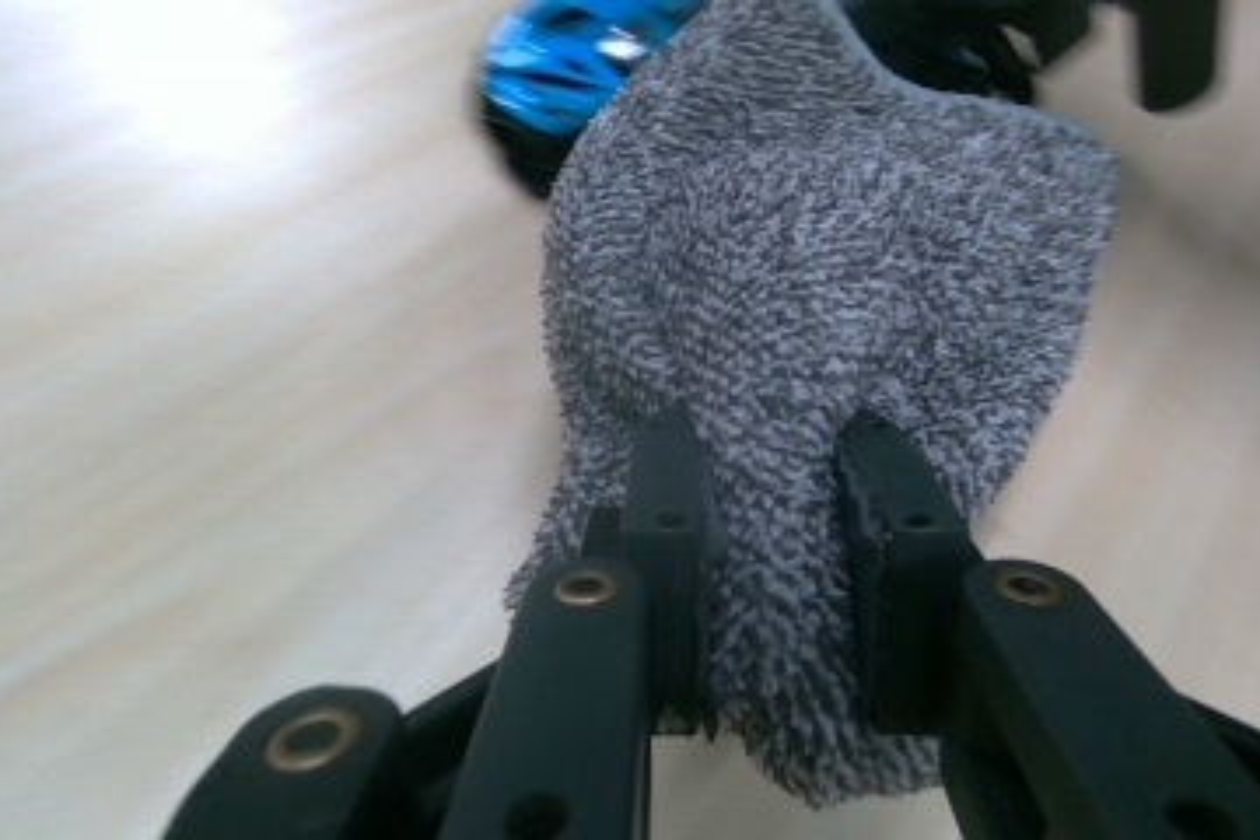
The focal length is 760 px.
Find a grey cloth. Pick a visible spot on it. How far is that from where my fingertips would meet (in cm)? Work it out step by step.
Where the fingertips would meet: at (750, 471), depth ≈ 11.4 cm
Grey cloth: at (827, 232), depth ≈ 10.9 cm
Ahead = object depth − fingertip depth = 10.9 − 11.4 = -0.5 cm
Right of the fingertips ≈ 1.1 cm
Down from the fingertips ≈ -3.4 cm
Straight-line distance = √(ahead² + right² + down²) = √((-0.5)² + 1.1² + (-3.4)²) = 3.6 cm
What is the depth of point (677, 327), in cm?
10.5
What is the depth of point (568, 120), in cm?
18.5
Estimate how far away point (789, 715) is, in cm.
8.1
